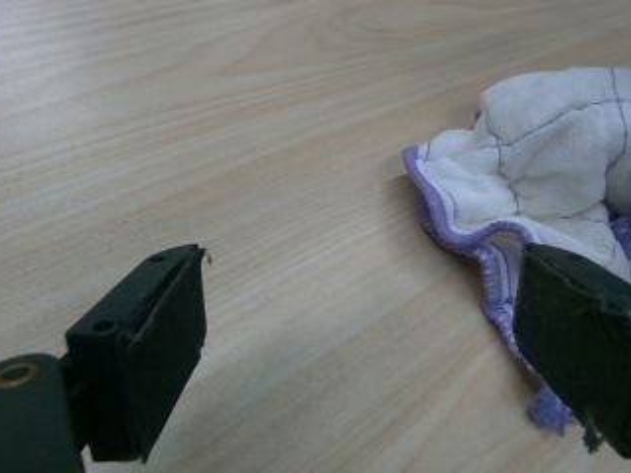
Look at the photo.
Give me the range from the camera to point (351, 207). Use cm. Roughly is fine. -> 17 cm
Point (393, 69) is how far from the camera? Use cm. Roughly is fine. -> 22 cm
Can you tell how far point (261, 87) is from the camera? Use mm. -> 198 mm
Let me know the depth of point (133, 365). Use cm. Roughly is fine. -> 7 cm
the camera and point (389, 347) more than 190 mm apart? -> No
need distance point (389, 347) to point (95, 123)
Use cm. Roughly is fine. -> 14 cm
